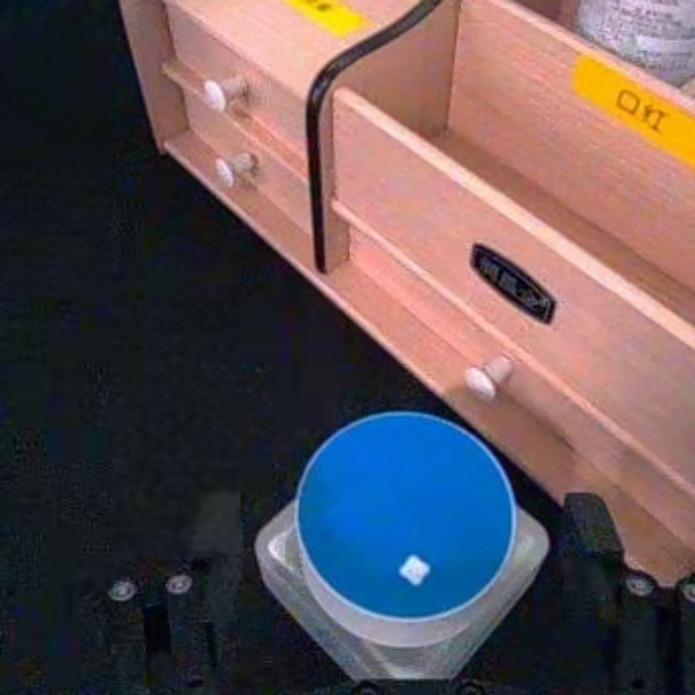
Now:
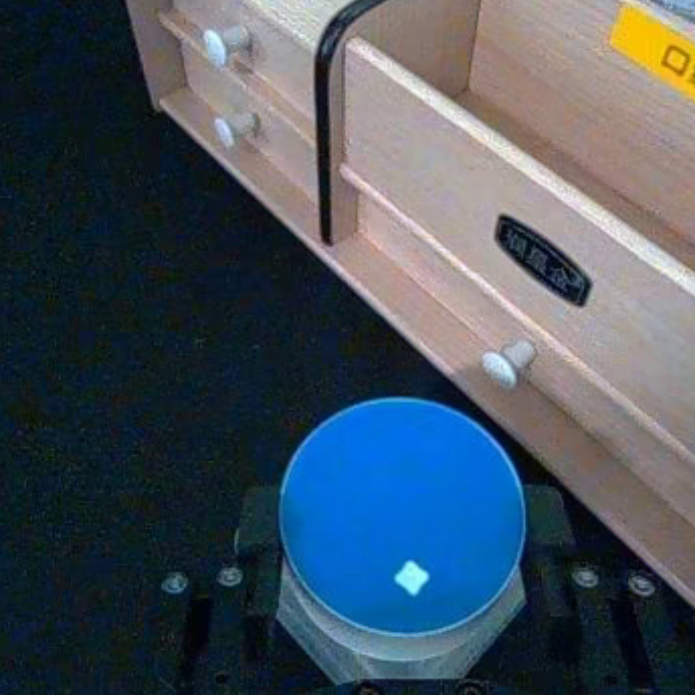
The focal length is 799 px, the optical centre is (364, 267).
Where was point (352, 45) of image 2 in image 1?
[338, 93]
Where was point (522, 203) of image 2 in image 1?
[492, 232]
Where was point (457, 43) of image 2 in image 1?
[435, 87]
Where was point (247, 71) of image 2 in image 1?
[245, 117]
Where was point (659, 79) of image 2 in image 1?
[615, 119]
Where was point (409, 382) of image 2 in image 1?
[398, 397]
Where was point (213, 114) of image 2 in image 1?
[214, 155]
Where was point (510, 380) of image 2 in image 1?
[490, 393]
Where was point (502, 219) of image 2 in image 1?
[476, 247]
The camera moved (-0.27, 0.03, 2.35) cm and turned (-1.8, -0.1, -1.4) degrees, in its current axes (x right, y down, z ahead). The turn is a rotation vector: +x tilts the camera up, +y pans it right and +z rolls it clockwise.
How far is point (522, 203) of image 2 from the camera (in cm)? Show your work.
Same point in image 1: (492, 232)
Lens distortion: small
Corrected for the turn = (492, 232) rotated by (1.8, 0.1, 1.4) degrees = (495, 210)
Disparity in x = 495 - 522 = -27 px
Pixels from centre = 495 - 364 = 131 px
Depth = (focal length * move right - pixels from centre * move ahead) / disparity = (799 * (-0.27) - 131 * 2.35) / (-27) = (-215.73 - 307.85) / (-27) = -523.58 / (-27) = 19.4 cm
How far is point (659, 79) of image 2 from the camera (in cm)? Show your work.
Same point in image 1: (615, 119)
Lens distortion: small
Corrected for the turn = (615, 119) rotated by (1.8, 0.1, 1.4) degrees = (622, 99)
Disparity in x = 622 - 659 = -37 px
Pixels from centre = 622 - 364 = 258 px
Depth = (focal length * move right - pixels from centre * move ahead) / disparity = (799 * (-0.27) - 258 * 2.35) / (-37) = (-215.73 - 606.3) / (-37) = -822.03 / (-37) = 22.2 cm
